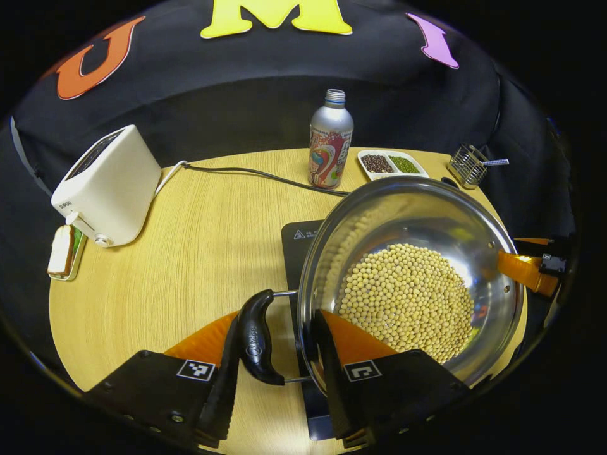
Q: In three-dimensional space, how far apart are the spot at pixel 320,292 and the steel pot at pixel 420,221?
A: Around 6.1 in.
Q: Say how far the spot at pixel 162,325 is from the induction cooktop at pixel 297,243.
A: That's roughly 8.9 in.
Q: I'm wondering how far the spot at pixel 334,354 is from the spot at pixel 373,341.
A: It comes to 1.0 in.
